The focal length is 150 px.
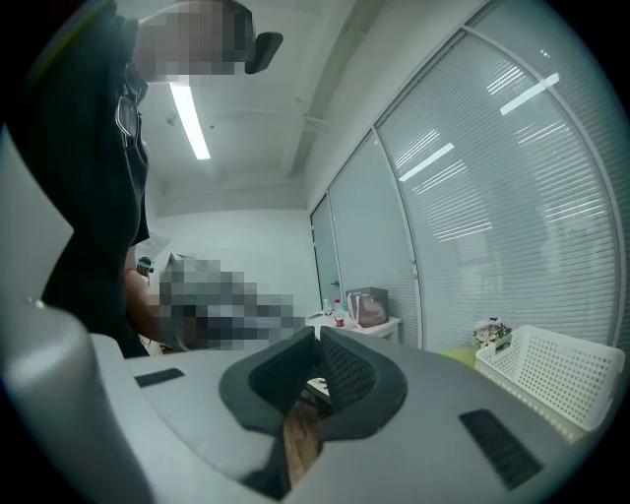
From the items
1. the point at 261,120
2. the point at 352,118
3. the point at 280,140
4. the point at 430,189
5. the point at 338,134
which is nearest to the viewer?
the point at 430,189

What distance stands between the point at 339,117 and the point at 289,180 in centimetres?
184.4

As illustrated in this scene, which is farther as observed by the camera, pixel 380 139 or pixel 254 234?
pixel 254 234

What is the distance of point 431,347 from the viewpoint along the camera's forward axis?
741mm

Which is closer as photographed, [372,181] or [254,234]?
[372,181]

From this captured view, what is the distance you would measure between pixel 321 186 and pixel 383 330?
2169 mm

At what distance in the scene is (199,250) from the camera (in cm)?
244.1

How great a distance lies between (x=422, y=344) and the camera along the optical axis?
2.624ft

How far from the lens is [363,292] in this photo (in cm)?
127.7

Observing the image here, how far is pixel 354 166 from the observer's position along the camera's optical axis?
1428mm

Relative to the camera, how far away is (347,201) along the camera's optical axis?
1631 millimetres

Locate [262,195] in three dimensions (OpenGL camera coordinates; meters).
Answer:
(-1.135, 1.206, -2.926)

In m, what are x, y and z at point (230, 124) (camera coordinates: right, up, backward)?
(-1.364, 2.050, -1.742)

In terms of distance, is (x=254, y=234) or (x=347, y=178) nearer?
(x=347, y=178)

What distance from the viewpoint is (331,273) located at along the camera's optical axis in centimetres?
225.2

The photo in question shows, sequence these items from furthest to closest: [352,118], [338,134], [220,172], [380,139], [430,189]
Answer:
[220,172], [338,134], [352,118], [380,139], [430,189]

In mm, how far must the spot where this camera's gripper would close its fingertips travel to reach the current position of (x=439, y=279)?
980

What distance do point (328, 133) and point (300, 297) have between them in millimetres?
2826

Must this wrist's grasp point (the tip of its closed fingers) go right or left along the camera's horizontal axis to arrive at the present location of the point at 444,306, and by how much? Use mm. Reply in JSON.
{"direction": "right", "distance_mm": 772}

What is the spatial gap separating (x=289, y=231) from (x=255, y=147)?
70.39 inches

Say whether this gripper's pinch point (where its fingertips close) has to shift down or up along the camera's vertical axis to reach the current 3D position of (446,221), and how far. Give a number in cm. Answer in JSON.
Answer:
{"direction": "up", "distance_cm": 22.5}

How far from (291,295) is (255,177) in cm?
264.1

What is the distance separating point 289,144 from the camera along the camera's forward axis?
88.50 inches

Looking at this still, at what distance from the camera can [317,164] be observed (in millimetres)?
2371

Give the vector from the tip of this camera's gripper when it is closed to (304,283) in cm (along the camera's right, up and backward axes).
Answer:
(-21.2, -55.4, -269.9)

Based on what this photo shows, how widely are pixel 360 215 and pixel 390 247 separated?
49.1 centimetres

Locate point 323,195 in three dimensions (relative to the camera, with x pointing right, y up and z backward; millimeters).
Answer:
(116, 906, -2267)
